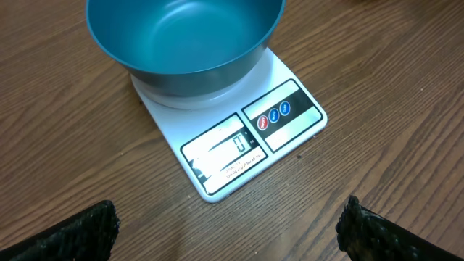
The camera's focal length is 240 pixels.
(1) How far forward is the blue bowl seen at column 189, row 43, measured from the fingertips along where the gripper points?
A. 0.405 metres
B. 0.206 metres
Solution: B
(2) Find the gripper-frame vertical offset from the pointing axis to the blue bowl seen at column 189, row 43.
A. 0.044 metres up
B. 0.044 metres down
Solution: A
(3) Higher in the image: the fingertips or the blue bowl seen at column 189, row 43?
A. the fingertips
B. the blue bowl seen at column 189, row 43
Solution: B
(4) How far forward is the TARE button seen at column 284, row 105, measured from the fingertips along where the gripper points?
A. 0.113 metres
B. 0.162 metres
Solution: B
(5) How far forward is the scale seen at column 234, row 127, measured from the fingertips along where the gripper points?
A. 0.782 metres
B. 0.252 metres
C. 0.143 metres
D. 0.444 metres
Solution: C
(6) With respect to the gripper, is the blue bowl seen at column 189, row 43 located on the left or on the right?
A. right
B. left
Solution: B
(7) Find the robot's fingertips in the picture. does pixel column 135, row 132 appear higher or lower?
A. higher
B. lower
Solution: A
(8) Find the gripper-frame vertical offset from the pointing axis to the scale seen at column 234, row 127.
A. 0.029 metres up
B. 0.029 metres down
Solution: B
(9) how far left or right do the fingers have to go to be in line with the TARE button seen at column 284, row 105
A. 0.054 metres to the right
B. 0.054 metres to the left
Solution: A
